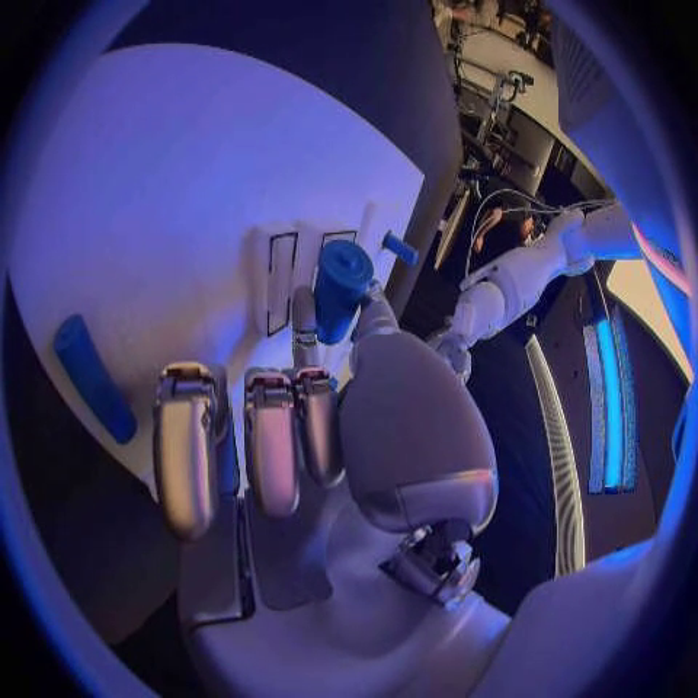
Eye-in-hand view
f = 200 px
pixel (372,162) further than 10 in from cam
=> no
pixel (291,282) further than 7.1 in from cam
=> no
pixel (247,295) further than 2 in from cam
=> yes
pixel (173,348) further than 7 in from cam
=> no
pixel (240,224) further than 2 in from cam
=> yes
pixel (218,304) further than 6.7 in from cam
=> no
